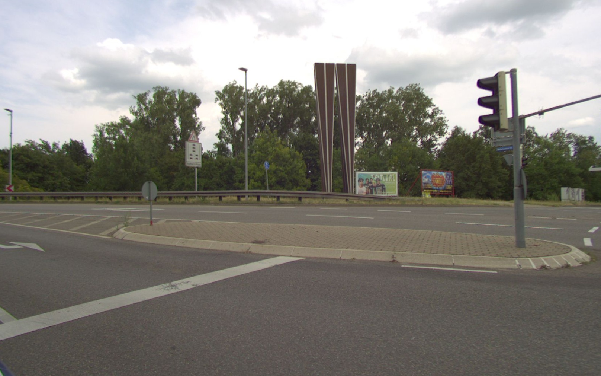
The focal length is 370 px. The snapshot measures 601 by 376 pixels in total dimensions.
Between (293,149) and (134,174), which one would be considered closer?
(134,174)

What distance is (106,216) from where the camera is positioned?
54.5 feet

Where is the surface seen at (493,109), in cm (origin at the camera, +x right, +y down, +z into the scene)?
(393, -155, 765)

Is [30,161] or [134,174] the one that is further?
[134,174]

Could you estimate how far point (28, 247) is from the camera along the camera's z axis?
8.53m

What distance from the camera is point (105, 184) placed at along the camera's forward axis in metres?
61.1

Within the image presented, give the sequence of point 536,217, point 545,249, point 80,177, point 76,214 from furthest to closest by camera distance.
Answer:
point 80,177 > point 76,214 > point 536,217 > point 545,249

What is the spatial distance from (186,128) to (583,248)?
78.9m

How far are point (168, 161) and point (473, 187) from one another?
56.9 metres

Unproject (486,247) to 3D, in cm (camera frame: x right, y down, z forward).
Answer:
(361, 112, 733)

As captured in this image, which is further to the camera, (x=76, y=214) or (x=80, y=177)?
(x=80, y=177)

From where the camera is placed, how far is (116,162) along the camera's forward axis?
204 feet

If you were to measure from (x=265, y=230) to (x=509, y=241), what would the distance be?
5643 mm

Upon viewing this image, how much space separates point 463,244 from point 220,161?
67704mm

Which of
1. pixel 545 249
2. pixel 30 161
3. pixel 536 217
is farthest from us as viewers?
pixel 30 161

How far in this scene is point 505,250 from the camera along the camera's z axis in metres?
6.98

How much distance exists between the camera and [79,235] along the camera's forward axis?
1029 centimetres

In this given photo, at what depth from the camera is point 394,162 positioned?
222ft

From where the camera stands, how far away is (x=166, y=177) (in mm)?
70247

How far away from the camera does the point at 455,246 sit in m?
7.51

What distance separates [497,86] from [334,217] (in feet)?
27.5

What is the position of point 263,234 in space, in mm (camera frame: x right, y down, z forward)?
(-913, 1115, 9193)

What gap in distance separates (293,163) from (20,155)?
41388mm
